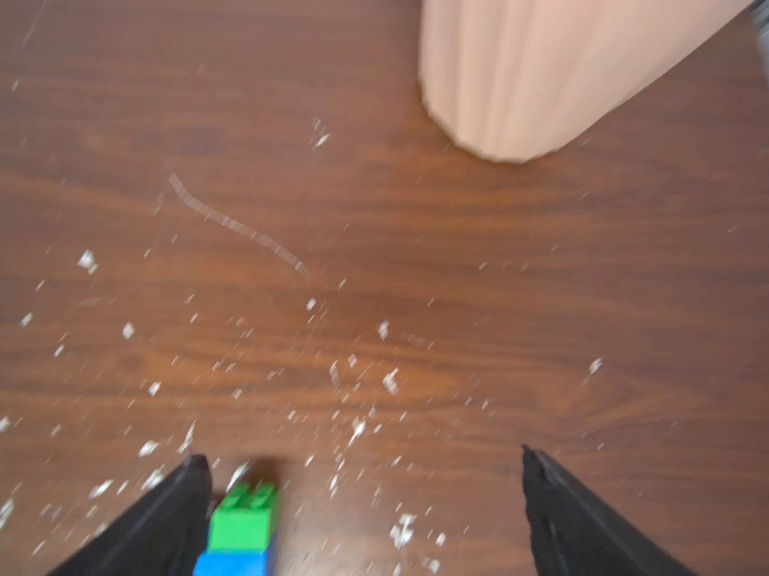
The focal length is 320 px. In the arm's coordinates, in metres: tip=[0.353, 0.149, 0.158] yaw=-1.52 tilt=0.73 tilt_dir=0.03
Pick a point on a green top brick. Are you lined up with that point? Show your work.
Green top brick: pixel (244, 519)
Spot straight below the gripper: (355, 423)
Offset right in the image ≈ -0.061 m
Offset up in the image ≈ -0.042 m
Image right, in the arm's axes = (cos(yaw), sin(yaw)) = (cos(-1.52), sin(-1.52)) = (0.051, -0.999)
Image up, in the arm's axes = (-sin(yaw), cos(yaw)) = (0.999, 0.051)
Move = offset right · image right + offset up · image up = -0.061 · (0.051, -0.999) + (-0.042) · (0.999, 0.051) = (-0.045, 0.059) m
Target = tip + move = (0.353, 0.149) + (-0.045, 0.059) = (0.308, 0.208) m
Distance to move = √((-0.045)² + 0.059²) = 0.074 m
Lined up (within 0.02 m)? 0.074 ≥ 0.02, so no
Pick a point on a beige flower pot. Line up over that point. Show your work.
Beige flower pot: pixel (554, 75)
Spot straight below the gripper: (355, 423)
Offset right in the image ≈ 0.113 m
Offset up in the image ≈ 0.188 m
Image right, in the arm's axes = (cos(yaw), sin(yaw)) = (cos(-1.52), sin(-1.52)) = (0.051, -0.999)
Image up, in the arm's axes = (-sin(yaw), cos(yaw)) = (0.999, 0.051)
Move = offset right · image right + offset up · image up = 0.113 · (0.051, -0.999) + 0.188 · (0.999, 0.051) = (0.194, -0.103) m
Target = tip + move = (0.353, 0.149) + (0.194, -0.103) = (0.547, 0.046) m
Distance to move = √(0.194² + (-0.103)²) = 0.220 m
Lined up already (within 0.02 m)? 0.220 ≥ 0.02, so no
